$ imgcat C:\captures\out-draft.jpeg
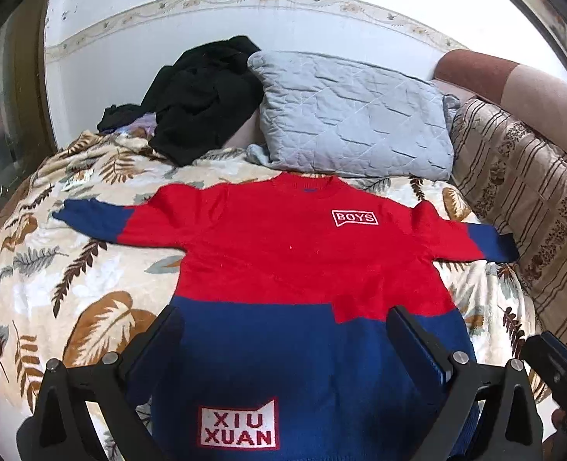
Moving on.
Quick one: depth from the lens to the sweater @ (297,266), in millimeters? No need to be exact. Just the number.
331

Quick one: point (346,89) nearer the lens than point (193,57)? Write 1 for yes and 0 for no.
1

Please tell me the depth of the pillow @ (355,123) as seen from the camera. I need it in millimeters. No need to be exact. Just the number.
509

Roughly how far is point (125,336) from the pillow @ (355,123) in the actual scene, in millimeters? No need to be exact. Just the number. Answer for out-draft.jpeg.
599

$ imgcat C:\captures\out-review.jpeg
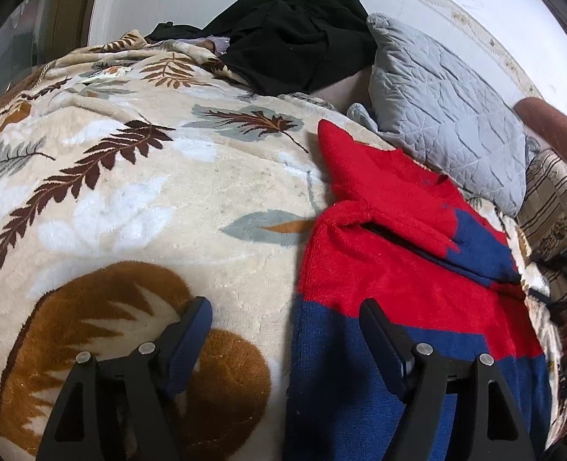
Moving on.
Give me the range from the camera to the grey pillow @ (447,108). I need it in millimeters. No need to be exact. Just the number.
345

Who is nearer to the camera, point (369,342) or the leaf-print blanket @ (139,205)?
point (369,342)

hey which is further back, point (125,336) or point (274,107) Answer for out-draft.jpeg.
point (274,107)

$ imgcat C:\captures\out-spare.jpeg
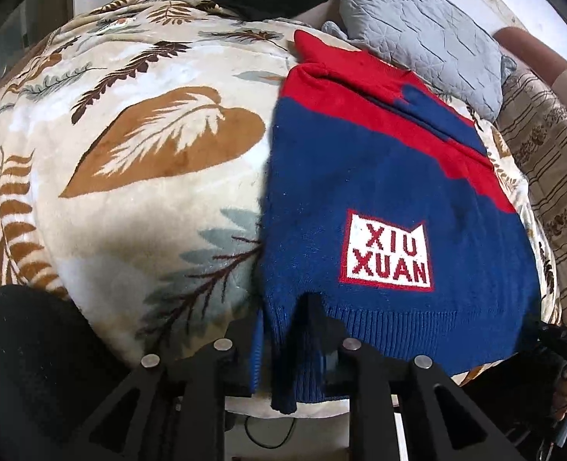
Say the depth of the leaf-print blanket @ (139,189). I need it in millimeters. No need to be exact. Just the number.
124

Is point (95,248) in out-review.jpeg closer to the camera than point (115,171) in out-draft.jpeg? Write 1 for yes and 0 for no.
1

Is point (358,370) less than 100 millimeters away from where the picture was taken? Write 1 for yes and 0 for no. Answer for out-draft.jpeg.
0

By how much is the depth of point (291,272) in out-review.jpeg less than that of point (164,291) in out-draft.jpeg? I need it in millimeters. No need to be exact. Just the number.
132

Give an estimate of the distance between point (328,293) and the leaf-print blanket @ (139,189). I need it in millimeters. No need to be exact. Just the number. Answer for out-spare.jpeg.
126

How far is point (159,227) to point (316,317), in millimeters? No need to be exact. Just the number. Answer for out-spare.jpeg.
94

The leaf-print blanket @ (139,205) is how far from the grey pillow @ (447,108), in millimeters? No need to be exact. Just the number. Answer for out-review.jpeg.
526

